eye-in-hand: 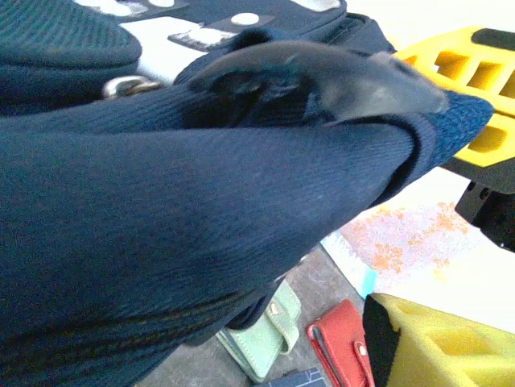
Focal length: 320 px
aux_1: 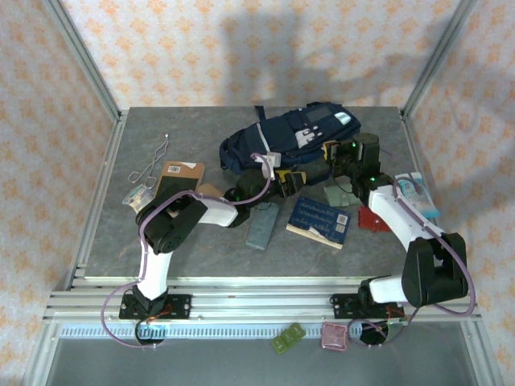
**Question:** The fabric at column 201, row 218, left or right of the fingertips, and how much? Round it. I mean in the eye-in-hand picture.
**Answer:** left: 0.01 metres

